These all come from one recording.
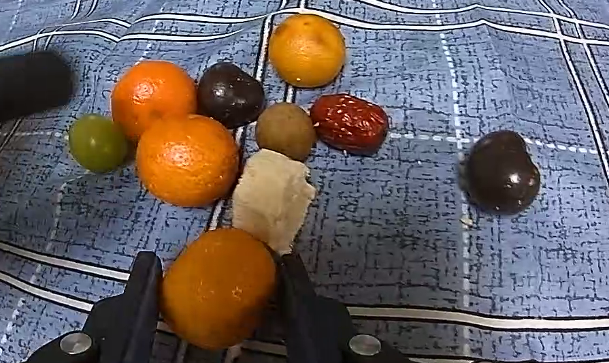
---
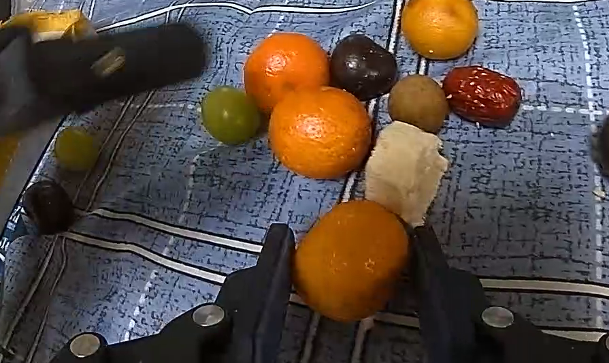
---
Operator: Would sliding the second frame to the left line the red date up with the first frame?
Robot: Yes.
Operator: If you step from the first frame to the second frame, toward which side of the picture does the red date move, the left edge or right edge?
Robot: Right edge.
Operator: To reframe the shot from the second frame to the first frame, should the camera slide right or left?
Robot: Right.
